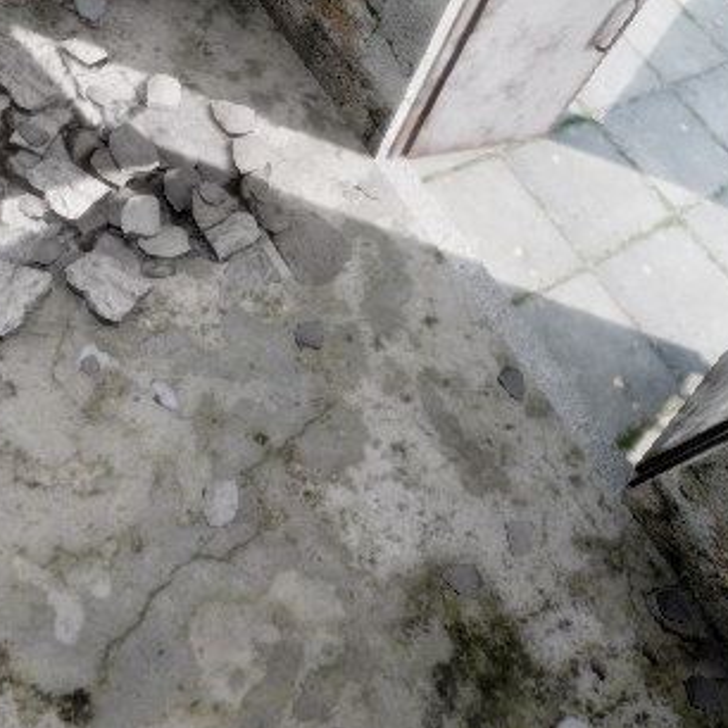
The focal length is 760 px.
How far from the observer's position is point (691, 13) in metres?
6.59

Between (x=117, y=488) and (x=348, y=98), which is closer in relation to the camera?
(x=117, y=488)

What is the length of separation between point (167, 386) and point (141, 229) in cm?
82

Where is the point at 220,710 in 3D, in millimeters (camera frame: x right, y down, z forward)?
(-558, 1319, 3223)

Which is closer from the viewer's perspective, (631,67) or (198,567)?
(198,567)

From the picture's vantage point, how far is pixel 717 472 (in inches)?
138

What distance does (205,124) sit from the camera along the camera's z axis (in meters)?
4.34

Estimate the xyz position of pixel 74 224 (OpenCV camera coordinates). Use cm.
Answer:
(-146, -73, 383)

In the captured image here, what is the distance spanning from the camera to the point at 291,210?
4269mm

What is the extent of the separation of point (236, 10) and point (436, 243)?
2098 millimetres

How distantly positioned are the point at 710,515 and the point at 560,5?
8.80 ft

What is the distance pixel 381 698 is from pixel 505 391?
163cm

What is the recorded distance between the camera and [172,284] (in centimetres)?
389

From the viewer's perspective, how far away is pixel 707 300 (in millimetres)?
5083

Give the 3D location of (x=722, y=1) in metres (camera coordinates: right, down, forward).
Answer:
(3.46, -3.52, 6.84)

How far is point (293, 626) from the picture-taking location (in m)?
3.42

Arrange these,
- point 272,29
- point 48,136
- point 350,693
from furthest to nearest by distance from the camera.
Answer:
point 272,29 → point 48,136 → point 350,693

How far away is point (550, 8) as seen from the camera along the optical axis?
383 centimetres

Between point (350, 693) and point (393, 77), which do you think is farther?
point (393, 77)

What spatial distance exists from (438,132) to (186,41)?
1.69 metres

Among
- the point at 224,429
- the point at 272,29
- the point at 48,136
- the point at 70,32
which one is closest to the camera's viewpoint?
the point at 224,429

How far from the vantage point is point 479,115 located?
14.9ft

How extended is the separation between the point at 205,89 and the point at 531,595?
131 inches
